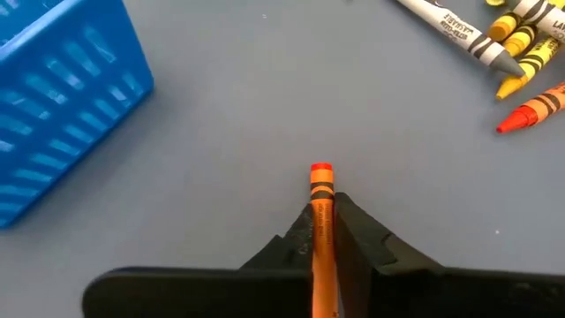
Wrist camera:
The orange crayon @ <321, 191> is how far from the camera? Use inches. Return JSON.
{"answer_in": 4.0}
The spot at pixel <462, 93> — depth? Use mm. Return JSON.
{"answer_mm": 118}
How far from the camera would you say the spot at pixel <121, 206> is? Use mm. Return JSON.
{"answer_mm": 111}
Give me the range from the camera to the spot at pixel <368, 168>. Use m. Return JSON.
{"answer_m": 0.110}
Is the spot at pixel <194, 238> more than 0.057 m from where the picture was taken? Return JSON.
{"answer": true}
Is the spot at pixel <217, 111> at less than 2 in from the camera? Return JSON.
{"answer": false}
